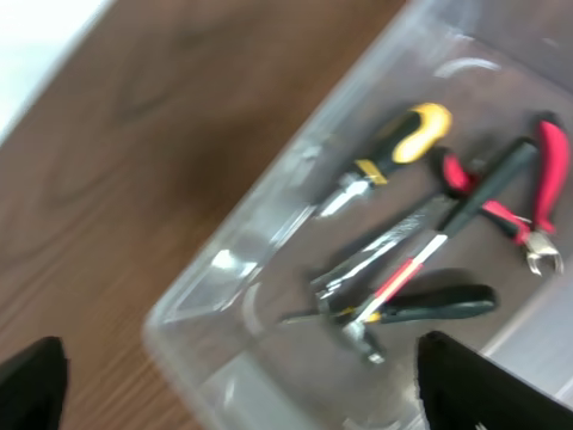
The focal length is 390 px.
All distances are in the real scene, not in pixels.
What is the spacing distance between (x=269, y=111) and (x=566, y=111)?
0.713 ft

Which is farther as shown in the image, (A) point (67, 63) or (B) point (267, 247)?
(A) point (67, 63)

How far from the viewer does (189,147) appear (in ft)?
1.135

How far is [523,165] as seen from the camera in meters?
0.283

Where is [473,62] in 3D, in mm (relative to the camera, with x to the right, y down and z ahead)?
(141, -115, 304)

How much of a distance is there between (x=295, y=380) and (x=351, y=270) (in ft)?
0.312

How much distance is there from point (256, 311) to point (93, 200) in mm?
192

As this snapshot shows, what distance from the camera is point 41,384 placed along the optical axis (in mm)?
77

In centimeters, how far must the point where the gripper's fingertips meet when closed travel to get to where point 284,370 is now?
22.5

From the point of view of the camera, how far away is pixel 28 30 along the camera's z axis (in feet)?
1.118

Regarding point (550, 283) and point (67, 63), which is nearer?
point (550, 283)

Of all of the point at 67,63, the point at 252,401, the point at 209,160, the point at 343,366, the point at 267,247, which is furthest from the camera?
the point at 67,63

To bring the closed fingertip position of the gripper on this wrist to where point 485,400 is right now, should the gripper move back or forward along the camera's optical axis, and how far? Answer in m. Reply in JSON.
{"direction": "back", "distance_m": 0.022}

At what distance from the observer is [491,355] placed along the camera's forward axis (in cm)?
27.6

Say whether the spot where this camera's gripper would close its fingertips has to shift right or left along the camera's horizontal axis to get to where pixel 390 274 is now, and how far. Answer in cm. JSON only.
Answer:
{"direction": "right", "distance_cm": 8.6}

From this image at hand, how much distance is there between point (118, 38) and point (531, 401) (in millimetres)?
430

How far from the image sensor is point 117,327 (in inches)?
13.30

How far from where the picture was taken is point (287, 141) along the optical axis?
1.072 feet

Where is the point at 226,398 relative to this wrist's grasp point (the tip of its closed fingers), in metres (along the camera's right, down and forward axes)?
(-0.028, 0.077, 0.136)

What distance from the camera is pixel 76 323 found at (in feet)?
1.140

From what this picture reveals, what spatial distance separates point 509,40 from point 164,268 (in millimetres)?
328

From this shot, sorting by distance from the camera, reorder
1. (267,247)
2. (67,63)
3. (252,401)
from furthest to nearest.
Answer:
(67,63)
(267,247)
(252,401)

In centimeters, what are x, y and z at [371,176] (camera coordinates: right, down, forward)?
(6.3, -2.9, 29.6)

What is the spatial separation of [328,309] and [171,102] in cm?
23.4

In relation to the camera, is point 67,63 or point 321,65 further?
point 67,63

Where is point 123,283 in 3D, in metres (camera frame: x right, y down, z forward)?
(-0.149, 0.063, 0.343)

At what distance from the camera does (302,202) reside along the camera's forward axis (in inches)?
12.43
